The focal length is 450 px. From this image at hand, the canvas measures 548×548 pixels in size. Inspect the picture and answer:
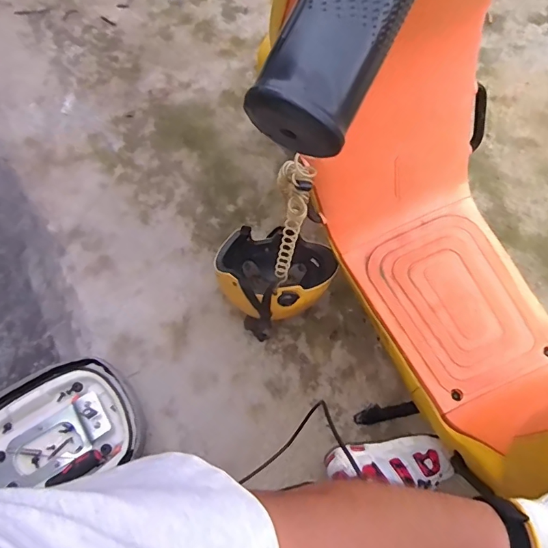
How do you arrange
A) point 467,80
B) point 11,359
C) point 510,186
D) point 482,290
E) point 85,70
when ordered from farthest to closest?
point 85,70 → point 510,186 → point 11,359 → point 482,290 → point 467,80

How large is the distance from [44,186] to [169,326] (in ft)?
1.743

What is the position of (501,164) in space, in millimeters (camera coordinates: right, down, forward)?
(626, -301, 1227)

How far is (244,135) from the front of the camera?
4.259 feet

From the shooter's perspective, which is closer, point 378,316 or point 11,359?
point 378,316

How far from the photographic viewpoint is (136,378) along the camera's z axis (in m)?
0.984

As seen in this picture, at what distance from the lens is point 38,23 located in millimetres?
1417

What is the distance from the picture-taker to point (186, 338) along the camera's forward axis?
1019 millimetres

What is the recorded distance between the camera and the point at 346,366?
102.4 centimetres

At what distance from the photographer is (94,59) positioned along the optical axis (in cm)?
134.1

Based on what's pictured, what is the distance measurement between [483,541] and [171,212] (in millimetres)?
1004

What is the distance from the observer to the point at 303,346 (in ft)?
3.399

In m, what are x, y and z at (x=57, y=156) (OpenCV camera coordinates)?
(-0.593, -0.321, 1.224)

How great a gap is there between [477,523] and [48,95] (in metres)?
1.432

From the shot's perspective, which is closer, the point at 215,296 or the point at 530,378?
the point at 530,378

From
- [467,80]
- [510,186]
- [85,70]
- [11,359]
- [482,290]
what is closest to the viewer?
[467,80]

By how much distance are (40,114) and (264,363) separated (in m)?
0.953

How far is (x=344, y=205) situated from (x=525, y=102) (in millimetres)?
913

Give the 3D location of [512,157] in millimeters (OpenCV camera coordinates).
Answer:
(658, -321, 1231)

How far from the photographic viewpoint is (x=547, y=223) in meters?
1.160

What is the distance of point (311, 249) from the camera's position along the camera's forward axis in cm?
103.5

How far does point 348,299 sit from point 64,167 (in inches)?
32.86

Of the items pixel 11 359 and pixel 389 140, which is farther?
pixel 11 359
